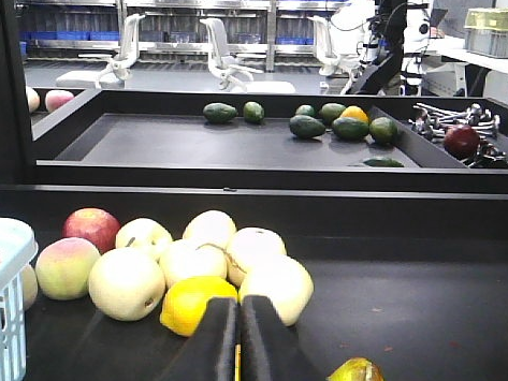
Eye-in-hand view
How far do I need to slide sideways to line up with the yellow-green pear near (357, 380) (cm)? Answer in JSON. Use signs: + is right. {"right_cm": 9.5}
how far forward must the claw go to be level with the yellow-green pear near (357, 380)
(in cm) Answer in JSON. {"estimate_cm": 23.1}
